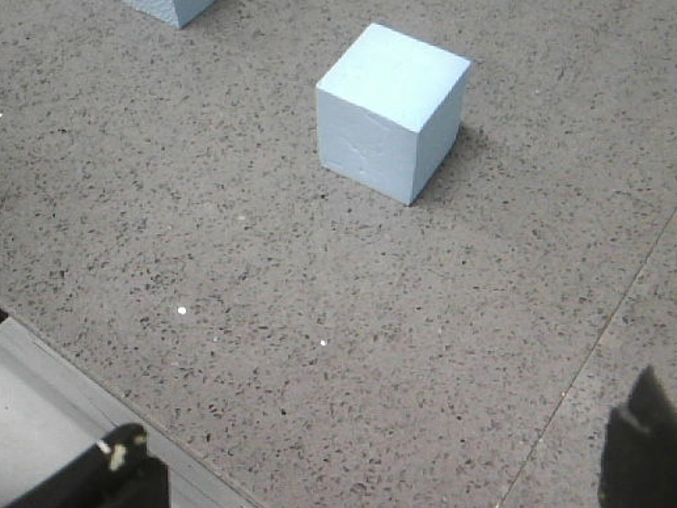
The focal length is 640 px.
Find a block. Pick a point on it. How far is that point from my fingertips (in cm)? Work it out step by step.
Where the fingertips would meet: pixel (382, 465), depth: about 11.7 cm
Block: pixel (389, 100), depth: about 32.2 cm
Ahead = object depth - fingertip depth = 32.2 - 11.7 = 20.5 cm
Right of the fingertips: about 0.9 cm
Down from the fingertips: about -12.6 cm
Straight-line distance = sqrt(ahead^2 + right^2 + down^2) = sqrt(20.5^2 + 0.9^2 + (-12.6)^2) = 24.1 cm
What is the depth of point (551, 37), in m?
0.44
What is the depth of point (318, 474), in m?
0.28
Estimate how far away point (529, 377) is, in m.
0.31
